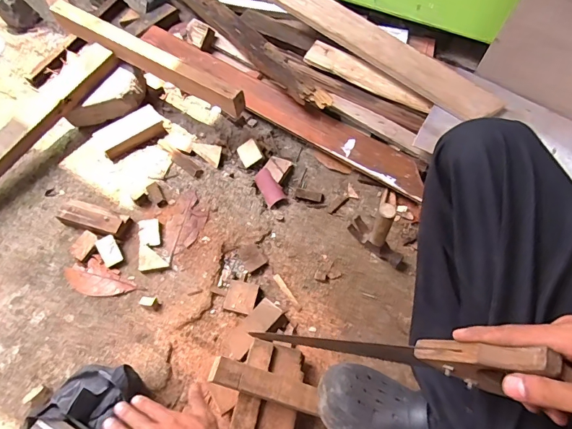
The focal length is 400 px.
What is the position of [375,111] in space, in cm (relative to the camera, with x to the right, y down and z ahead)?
(21.4, -24.5, 96.3)

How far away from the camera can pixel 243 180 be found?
0.943m

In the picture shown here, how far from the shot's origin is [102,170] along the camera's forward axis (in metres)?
0.947

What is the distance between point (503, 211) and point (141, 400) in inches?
20.47

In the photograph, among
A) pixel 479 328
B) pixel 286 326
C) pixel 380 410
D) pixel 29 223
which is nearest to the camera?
pixel 479 328

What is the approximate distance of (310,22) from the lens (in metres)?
1.005

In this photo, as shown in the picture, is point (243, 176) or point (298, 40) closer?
point (243, 176)

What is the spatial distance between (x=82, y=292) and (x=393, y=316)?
0.625 meters

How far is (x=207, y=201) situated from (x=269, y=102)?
0.957ft

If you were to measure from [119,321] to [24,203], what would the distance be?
1.218 ft

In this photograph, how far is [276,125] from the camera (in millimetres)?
993

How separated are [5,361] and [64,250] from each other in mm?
230

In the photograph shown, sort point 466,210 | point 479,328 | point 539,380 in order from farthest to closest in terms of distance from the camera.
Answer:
point 466,210
point 479,328
point 539,380

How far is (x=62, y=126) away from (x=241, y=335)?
69.1 cm

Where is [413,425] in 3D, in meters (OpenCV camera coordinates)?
(0.179, 0.297, 0.568)

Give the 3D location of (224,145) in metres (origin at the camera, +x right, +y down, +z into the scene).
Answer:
(-0.152, -0.171, 1.006)

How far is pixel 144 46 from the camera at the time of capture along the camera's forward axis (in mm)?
893

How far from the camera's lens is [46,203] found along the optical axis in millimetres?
912

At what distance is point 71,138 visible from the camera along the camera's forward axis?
100.8 centimetres

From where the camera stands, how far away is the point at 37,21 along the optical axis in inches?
46.92

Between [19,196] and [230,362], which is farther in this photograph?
[19,196]

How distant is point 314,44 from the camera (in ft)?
3.297

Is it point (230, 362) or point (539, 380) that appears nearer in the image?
point (539, 380)
